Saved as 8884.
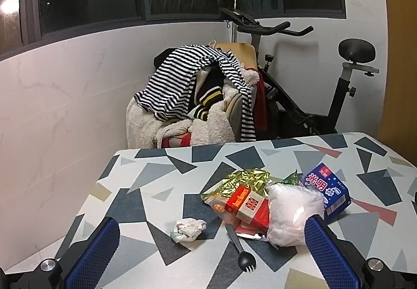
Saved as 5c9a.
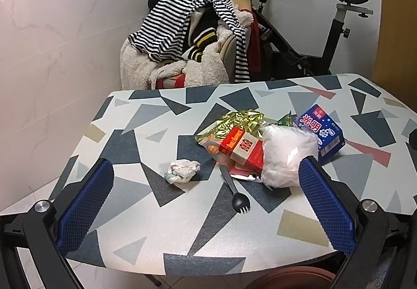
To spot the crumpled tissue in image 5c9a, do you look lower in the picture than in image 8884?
no
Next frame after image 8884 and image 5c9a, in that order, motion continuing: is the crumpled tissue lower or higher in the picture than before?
higher
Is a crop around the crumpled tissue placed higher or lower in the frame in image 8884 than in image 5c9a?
lower
